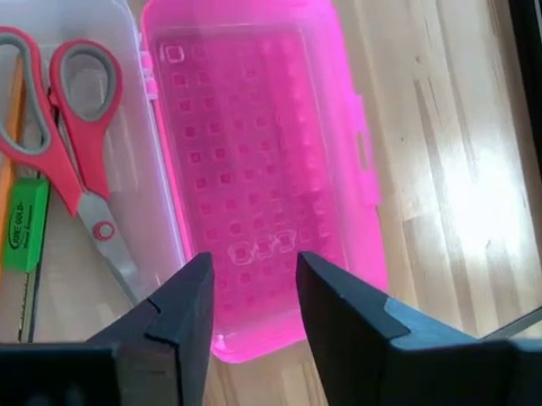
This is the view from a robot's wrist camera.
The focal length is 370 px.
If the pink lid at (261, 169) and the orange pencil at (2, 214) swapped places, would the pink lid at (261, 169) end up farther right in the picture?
no
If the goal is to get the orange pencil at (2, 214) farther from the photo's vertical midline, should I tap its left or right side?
right
